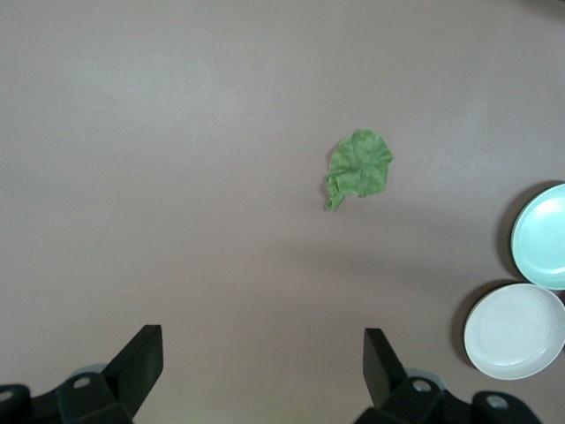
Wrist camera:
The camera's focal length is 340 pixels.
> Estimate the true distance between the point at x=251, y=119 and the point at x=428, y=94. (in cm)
30.7 centimetres
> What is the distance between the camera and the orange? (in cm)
Can't see any orange
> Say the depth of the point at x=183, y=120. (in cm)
57.9 centimetres
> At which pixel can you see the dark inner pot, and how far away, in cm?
Dark inner pot not visible
